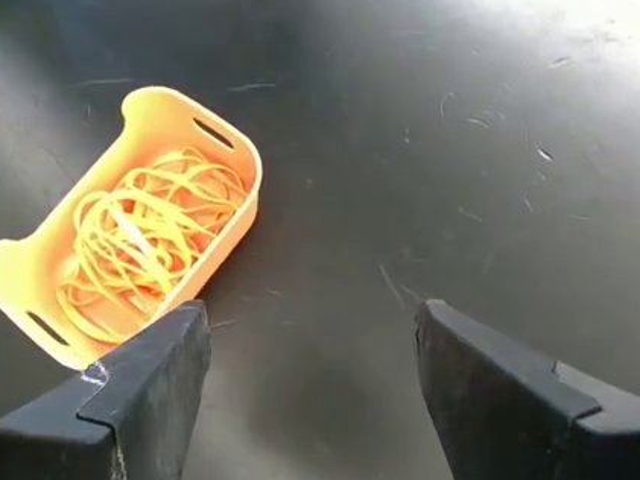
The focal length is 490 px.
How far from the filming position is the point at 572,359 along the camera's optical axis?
308mm

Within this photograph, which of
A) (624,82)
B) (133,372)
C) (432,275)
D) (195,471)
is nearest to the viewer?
(133,372)

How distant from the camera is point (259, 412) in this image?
29.7 centimetres

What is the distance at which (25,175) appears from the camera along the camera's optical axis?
13.44 inches

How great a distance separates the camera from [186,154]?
32.5 cm

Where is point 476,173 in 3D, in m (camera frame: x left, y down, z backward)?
(-0.104, -0.044, -0.341)

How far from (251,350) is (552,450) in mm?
257

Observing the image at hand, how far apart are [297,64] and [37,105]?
0.20m

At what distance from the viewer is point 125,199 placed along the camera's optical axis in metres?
0.31

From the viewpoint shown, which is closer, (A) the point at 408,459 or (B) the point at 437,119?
(A) the point at 408,459

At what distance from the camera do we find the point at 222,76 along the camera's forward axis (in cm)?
36.4

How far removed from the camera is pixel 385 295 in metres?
0.32

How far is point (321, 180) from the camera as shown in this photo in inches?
13.39

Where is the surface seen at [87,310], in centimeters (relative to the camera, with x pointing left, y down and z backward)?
(15.1, 4.6, -30.5)

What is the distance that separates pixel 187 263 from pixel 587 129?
0.28 meters

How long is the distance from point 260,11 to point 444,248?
0.23 meters

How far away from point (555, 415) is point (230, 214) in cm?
27.2

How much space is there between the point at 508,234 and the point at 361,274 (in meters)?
0.10

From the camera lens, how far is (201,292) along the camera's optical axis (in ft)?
1.04

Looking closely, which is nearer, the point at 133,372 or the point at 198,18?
the point at 133,372

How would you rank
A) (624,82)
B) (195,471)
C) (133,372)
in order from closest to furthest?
(133,372)
(195,471)
(624,82)

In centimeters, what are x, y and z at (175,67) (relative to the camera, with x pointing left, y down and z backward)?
(11.0, -13.1, -36.7)

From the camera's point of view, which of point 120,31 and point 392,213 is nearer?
point 392,213
